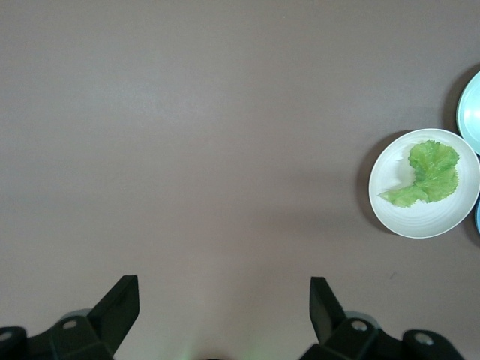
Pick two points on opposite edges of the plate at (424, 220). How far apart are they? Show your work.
Actual size ≈ 22.1 cm
Edges: (424, 129), (424, 237)
Size in pixels = 237 - 129 = 108 px
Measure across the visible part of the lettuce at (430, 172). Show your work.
Actual size ≈ 14.6 cm
Edges: (406, 207), (449, 146)
Size in pixels = √((449 - 406)² + (207 - 146)²) = 75 px
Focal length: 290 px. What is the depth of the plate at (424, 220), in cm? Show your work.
Depth = focal length · actual size / size in pixels = 290 · 22.1 / 108 = 59.3 cm
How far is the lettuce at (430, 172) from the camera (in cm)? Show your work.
Depth = focal length · actual size / size in pixels = 290 · 14.6 / 75 = 56.5 cm
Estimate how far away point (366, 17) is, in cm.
55.4
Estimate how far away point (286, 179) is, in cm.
61.0
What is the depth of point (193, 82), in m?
0.58
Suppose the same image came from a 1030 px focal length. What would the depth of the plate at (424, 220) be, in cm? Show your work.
Depth = focal length · actual size / size in pixels = 1030 · 22.1 / 108 = 210.8 cm
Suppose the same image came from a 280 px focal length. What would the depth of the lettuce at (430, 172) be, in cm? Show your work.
Depth = focal length · actual size / size in pixels = 280 · 14.6 / 75 = 54.5 cm
